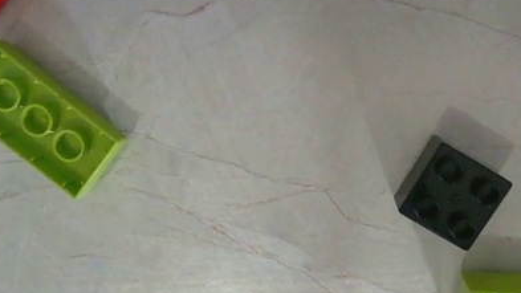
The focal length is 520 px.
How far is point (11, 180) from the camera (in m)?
0.225
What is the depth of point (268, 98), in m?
0.212
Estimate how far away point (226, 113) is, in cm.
21.4
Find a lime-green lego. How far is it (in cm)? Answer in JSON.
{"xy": [5, 90], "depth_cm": 20.9}
